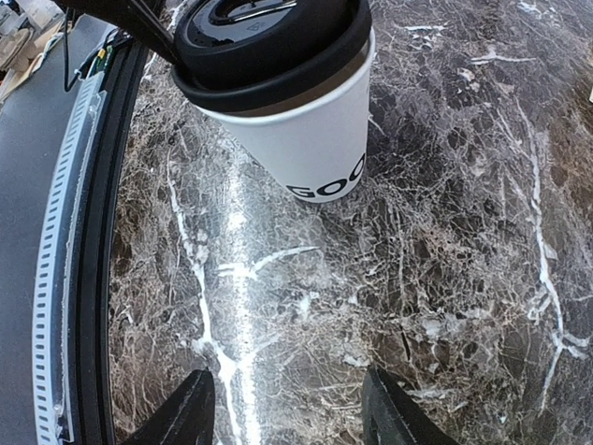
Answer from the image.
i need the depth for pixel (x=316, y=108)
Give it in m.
Depth: 0.112 m.
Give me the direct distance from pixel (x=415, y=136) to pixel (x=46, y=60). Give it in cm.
About 75.4 cm.
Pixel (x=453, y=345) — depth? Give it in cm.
Its depth is about 16.5 cm.
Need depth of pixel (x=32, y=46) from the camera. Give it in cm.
About 47.4 cm.
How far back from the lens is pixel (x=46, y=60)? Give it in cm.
Roughly 49.2 cm from the viewpoint.
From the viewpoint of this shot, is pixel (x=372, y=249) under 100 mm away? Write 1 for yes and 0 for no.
0
